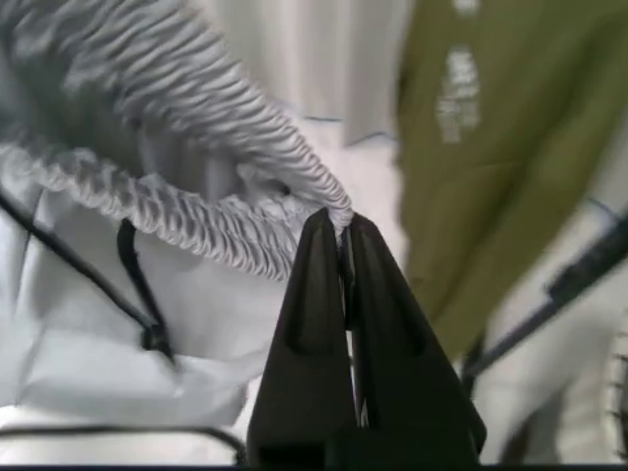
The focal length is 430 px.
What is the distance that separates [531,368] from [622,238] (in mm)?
655

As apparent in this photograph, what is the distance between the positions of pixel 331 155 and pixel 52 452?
1065mm

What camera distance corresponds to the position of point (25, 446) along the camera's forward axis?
912mm

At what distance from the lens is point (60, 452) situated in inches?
35.71

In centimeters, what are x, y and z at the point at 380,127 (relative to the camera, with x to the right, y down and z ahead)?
(20.3, -33.9, 133.3)

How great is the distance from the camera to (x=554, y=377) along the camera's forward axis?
0.994m

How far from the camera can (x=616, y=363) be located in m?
0.562

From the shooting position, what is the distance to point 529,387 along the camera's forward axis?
98.4cm

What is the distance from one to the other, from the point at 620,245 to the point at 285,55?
1093 mm

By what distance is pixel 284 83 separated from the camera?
4.572 ft

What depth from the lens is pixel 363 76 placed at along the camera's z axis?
1165mm

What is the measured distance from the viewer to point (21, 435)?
3.038ft

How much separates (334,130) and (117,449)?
108.7 cm

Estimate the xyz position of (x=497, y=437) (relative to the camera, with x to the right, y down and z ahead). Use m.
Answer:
(0.399, 0.441, 0.931)

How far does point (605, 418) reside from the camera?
52.0 centimetres

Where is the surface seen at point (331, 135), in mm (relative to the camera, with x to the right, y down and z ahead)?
(54, -332, 1405)
